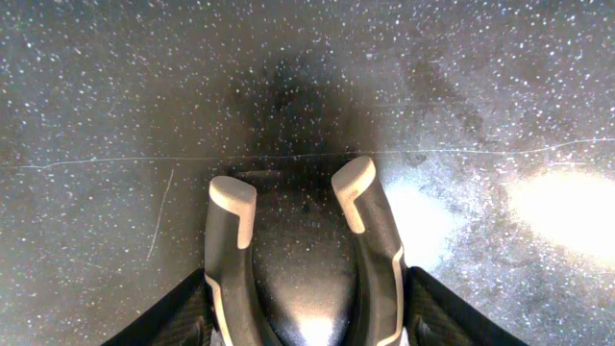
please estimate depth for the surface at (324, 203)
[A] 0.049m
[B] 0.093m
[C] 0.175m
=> [B]
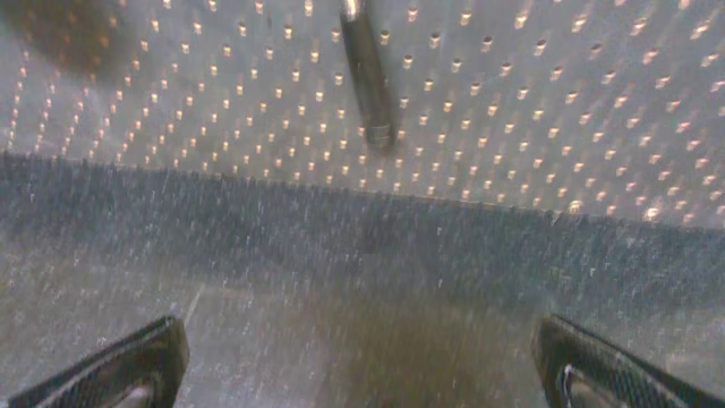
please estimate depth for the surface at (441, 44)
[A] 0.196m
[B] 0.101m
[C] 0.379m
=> [A]
